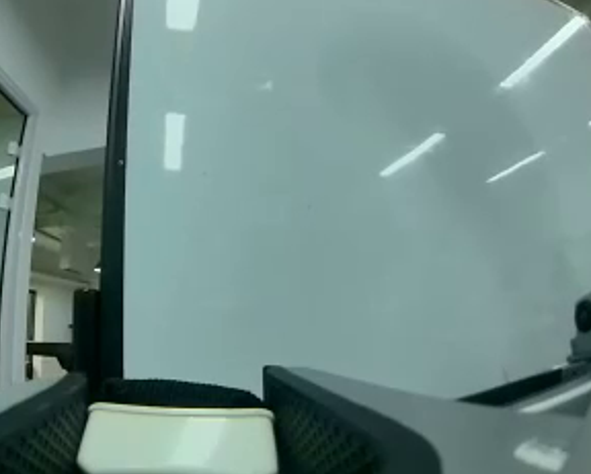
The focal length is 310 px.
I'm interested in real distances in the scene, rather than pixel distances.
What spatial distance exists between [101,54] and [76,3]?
1.210 ft

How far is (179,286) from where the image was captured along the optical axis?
233mm

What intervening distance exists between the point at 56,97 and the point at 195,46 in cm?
187.2

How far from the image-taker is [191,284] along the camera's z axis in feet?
0.777

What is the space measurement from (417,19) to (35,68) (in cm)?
192.5

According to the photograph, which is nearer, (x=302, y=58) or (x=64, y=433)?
(x=64, y=433)

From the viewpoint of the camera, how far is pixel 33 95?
47.83 inches

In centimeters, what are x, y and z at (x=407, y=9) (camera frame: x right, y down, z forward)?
(18.2, -31.0, 40.4)

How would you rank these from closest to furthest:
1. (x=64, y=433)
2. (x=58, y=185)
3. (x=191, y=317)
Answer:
(x=64, y=433), (x=191, y=317), (x=58, y=185)

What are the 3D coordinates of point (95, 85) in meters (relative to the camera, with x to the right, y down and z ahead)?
(-1.151, -0.968, 1.495)

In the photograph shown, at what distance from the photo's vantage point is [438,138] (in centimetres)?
34.6

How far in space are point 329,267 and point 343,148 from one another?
0.116m

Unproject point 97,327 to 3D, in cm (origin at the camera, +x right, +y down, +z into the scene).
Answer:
(-14.6, 7.4, 19.9)

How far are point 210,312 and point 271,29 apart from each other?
0.319 metres

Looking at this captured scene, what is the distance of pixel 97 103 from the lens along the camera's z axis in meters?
1.481

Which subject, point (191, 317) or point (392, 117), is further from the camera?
point (392, 117)

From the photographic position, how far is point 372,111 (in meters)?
0.331

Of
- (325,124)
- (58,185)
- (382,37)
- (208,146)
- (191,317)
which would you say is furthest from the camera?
(58,185)

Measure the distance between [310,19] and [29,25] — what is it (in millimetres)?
1863

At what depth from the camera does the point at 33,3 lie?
3.404 ft

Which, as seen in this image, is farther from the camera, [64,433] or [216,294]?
[216,294]

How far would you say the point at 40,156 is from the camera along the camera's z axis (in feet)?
4.257

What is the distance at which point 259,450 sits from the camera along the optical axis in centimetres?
6.8
